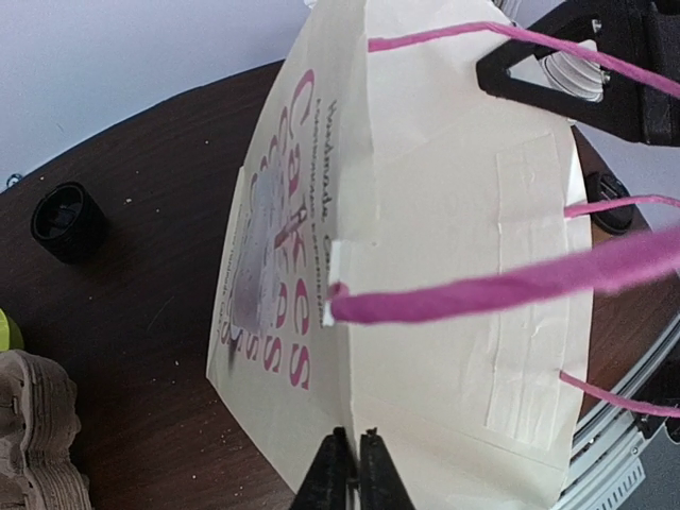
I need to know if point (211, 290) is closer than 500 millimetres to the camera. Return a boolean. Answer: true
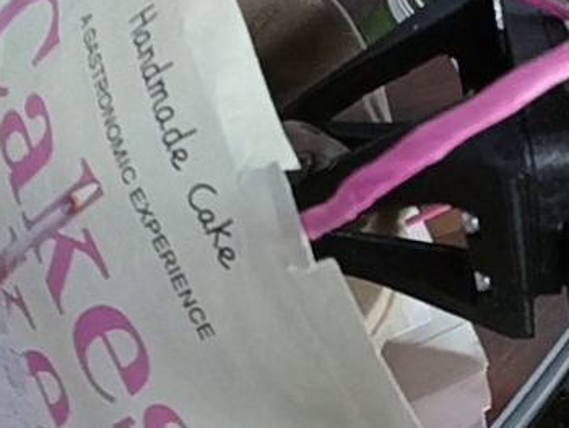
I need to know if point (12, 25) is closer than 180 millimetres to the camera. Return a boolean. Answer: true
